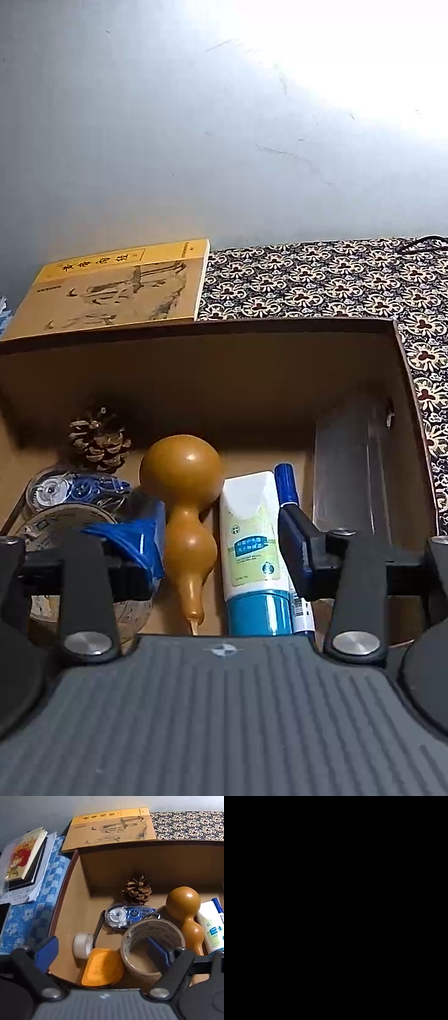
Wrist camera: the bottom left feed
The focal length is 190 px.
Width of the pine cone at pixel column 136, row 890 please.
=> approx. 4.8 cm
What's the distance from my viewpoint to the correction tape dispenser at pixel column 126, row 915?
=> approx. 31.1 cm
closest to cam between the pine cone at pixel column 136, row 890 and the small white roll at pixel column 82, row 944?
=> the small white roll
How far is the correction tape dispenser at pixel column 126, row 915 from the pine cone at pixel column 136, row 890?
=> approx. 4.6 cm
